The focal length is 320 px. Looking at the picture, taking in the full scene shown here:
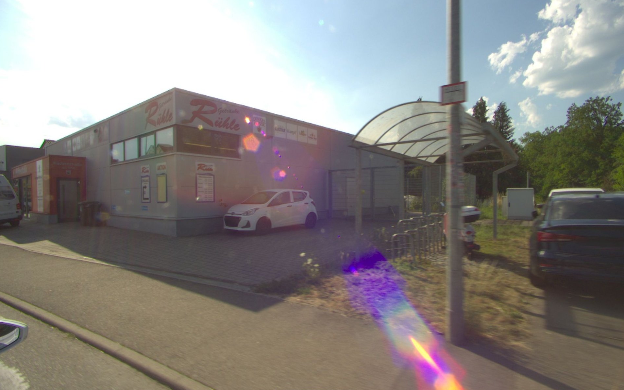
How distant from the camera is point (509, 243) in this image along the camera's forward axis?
889 cm

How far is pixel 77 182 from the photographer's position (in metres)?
16.2

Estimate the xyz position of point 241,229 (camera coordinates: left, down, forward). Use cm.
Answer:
(230, 107, 1038)

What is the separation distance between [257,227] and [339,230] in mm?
3032

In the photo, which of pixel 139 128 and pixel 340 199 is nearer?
pixel 139 128

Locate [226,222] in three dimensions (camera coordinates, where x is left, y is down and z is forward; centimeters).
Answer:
(288, 90, 1082)

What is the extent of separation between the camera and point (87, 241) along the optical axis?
34.3 feet

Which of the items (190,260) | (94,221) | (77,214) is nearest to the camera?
(190,260)

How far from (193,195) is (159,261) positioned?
3822 mm

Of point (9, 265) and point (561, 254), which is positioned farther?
point (9, 265)

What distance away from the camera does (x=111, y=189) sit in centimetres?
1428

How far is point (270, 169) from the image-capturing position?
13.7m

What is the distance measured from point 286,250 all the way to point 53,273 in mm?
4880

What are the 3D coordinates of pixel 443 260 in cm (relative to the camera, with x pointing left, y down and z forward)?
(-286, 137, 697)

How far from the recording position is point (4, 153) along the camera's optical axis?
3619 centimetres

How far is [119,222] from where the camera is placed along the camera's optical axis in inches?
533

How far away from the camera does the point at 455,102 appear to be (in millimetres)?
3199

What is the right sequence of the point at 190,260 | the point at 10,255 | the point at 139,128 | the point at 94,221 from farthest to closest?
the point at 94,221 → the point at 139,128 → the point at 10,255 → the point at 190,260

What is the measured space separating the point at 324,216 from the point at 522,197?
914cm

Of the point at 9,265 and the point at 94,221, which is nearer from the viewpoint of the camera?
the point at 9,265

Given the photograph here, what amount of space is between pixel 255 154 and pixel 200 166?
2.59m

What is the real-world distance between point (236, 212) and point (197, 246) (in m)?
2.10

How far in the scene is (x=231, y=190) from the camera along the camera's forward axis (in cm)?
1212
